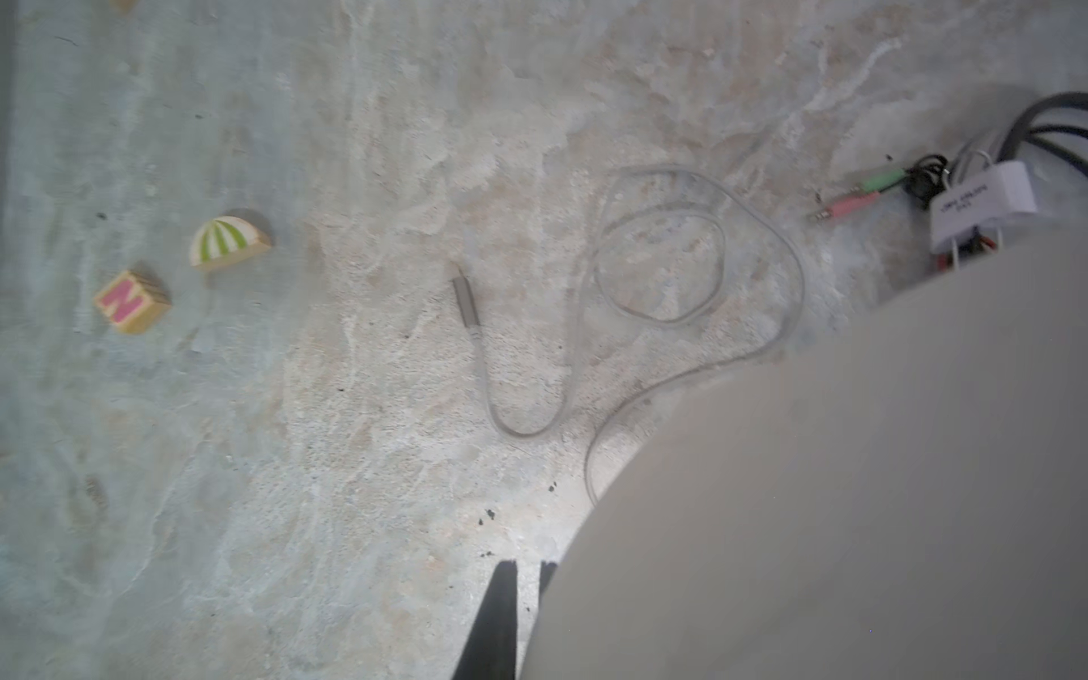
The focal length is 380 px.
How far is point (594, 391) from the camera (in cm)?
27.2
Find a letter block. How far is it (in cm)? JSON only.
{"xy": [132, 301], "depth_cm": 25.8}
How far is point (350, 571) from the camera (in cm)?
26.7
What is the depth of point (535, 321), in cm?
27.4
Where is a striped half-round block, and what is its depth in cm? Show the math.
Pixel: (227, 242)
Endpoints: (189, 254), (258, 228)
Apparent size = sqrt((258 - 189)^2 + (254 - 228)^2) = 74 px
Actual size ≈ 4.9 cm
Distance from the camera = focal length * actual size / apparent size = 380 * 4.9 / 74 = 25.2 cm
